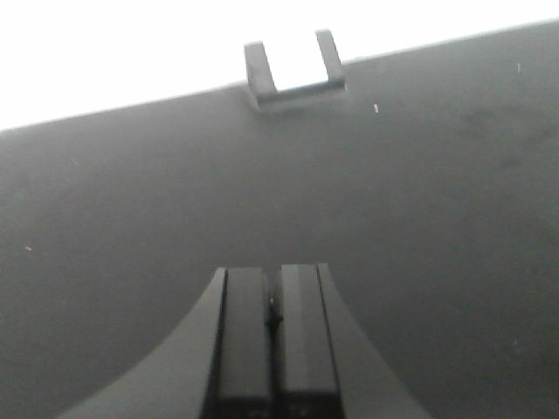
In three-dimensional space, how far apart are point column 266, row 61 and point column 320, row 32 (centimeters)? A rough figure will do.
11
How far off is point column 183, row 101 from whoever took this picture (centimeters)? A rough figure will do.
75
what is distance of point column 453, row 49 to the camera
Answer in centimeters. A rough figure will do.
81
